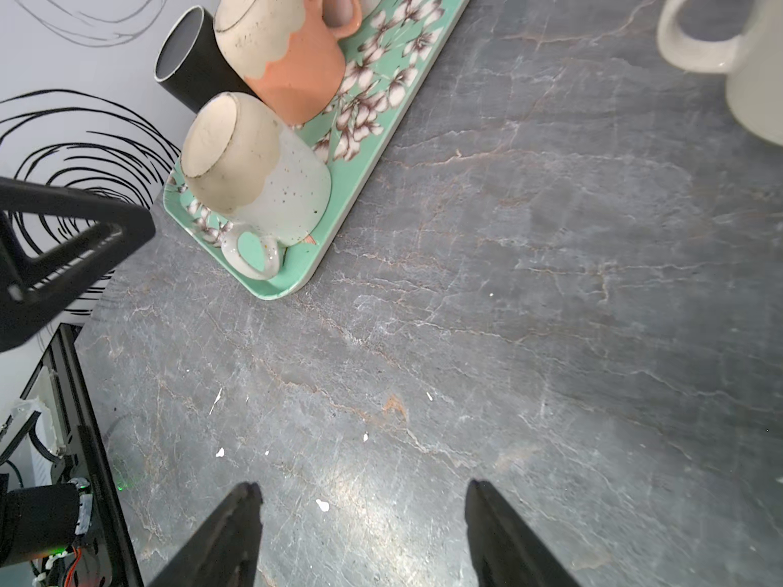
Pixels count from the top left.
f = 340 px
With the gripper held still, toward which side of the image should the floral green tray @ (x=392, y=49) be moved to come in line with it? Left.
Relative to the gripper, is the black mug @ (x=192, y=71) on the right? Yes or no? No.
